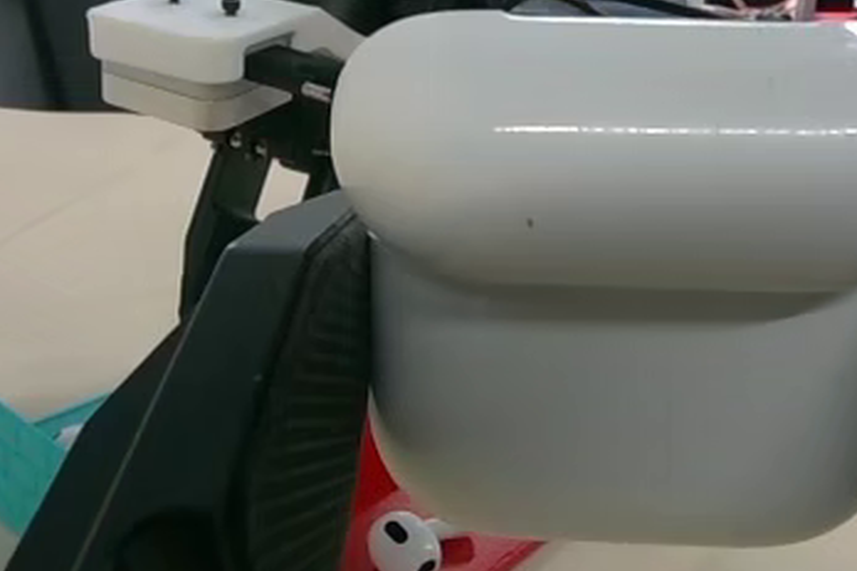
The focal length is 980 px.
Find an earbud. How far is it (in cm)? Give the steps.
Position in the image: (406, 540)
Edges: (371, 525), (442, 566)
Apparent size = sqrt((442 - 371)^2 + (566 - 525)^2) = 82 px
True size: about 2.0 cm
Distance from the camera = focal length * true size / apparent size = 980 * 2.0 / 82 = 23.9 cm
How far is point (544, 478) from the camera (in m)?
0.087
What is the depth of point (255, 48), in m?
0.242
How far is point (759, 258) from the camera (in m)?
0.077
